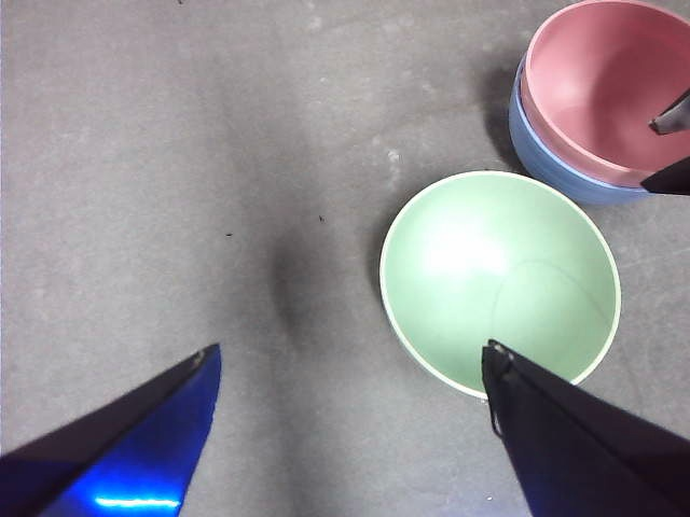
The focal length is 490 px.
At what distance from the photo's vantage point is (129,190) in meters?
0.41

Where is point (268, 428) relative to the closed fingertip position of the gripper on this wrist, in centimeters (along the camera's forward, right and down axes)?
(-3.7, -1.6, 0.0)

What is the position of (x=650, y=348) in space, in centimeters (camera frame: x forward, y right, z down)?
(36.9, 22.3, 6.7)

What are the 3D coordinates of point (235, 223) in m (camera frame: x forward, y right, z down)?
(0.397, -0.095, -0.029)

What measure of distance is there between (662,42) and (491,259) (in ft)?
0.69

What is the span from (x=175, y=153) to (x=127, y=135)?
46 millimetres

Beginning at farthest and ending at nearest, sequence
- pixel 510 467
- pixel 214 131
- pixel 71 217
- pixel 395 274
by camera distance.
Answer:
1. pixel 214 131
2. pixel 71 217
3. pixel 395 274
4. pixel 510 467

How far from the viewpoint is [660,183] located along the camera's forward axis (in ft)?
0.92

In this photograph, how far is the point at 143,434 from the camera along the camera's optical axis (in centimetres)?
7.8

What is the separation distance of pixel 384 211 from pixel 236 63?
20.0 cm

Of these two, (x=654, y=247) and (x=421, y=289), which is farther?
(x=654, y=247)

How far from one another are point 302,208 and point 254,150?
0.07 m

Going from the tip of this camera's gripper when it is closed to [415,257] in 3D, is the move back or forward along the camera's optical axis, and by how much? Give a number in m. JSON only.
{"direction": "forward", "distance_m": 0.231}

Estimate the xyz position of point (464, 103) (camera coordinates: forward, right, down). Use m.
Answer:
(0.443, 0.100, -0.141)

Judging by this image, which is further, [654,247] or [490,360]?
[654,247]

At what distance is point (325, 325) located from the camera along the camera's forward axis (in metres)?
0.37

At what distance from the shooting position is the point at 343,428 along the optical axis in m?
0.34

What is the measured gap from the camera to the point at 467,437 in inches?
13.44

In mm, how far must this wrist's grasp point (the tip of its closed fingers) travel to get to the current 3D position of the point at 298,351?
247

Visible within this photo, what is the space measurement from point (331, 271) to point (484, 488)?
0.34 meters

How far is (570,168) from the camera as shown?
0.34 metres

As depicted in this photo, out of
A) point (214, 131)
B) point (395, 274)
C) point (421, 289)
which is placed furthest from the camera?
point (214, 131)

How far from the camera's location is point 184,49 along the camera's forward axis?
1.496 ft

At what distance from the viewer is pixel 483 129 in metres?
0.43

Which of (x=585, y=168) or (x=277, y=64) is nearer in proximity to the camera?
(x=585, y=168)

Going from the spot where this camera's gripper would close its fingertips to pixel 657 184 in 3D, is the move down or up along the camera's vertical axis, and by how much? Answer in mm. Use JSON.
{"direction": "up", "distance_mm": 72}

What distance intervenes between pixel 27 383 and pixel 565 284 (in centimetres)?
38.6
